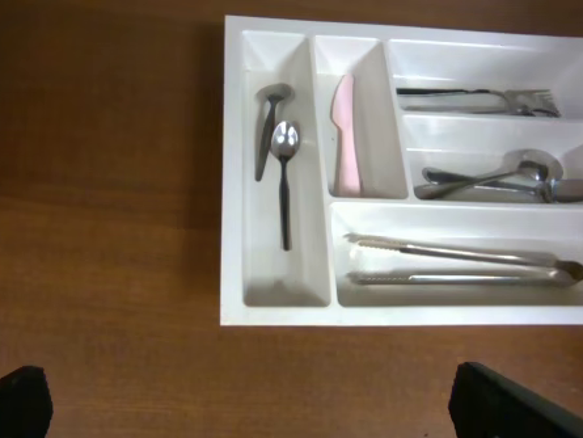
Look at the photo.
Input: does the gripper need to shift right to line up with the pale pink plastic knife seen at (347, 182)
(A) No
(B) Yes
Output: (B)
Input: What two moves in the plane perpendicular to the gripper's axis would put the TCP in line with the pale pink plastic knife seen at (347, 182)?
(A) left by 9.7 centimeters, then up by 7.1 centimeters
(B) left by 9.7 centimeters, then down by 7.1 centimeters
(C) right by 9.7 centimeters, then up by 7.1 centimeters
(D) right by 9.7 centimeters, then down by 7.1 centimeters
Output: (D)
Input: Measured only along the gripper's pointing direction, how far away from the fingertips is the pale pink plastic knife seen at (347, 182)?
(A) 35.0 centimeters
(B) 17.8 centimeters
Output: (A)
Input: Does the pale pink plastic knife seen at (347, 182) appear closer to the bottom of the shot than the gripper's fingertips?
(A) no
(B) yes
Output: (A)
